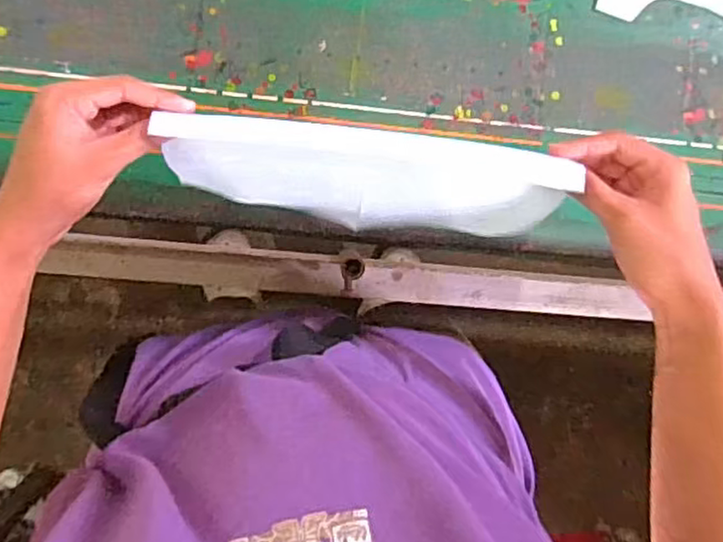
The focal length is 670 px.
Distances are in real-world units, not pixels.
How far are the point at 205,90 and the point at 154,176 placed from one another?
0.096 meters

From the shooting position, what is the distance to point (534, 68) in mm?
664

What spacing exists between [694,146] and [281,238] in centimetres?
44.1

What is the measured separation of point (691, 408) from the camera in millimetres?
464

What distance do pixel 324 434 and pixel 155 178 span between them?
0.343 meters

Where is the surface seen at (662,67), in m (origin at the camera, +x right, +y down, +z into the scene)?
(0.317, -0.216, 0.678)

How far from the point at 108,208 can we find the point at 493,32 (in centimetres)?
41.8

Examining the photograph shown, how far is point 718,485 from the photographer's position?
451 mm

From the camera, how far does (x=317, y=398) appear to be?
423 mm

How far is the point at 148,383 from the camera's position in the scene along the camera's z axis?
0.566m

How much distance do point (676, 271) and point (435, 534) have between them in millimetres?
249

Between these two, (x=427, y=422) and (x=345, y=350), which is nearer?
(x=427, y=422)

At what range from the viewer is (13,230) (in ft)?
1.406

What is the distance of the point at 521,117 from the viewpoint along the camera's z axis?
66.6 centimetres

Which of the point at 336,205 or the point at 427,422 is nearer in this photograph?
the point at 427,422

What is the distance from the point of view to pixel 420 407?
1.501ft

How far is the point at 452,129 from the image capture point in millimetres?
661

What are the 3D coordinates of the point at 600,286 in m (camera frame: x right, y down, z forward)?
(0.236, 0.011, 0.669)

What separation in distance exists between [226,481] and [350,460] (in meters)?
0.069

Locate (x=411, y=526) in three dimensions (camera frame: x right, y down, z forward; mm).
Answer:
(25, 122, 351)
